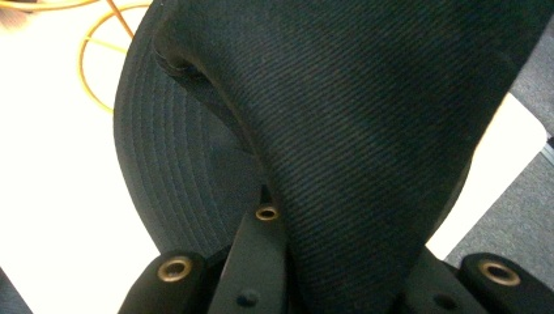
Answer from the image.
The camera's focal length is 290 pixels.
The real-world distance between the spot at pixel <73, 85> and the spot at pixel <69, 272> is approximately 8.5 inches.
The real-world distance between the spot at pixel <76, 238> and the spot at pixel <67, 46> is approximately 9.2 inches.
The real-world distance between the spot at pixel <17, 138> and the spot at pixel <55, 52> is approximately 4.4 inches.
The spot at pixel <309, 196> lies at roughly 2.4 inches from the camera.
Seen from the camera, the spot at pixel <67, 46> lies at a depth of 13.8 inches.
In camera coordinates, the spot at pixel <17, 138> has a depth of 12.7 inches.
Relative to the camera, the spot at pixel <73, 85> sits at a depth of 13.4 inches.
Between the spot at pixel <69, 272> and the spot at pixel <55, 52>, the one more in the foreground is the spot at pixel <69, 272>.
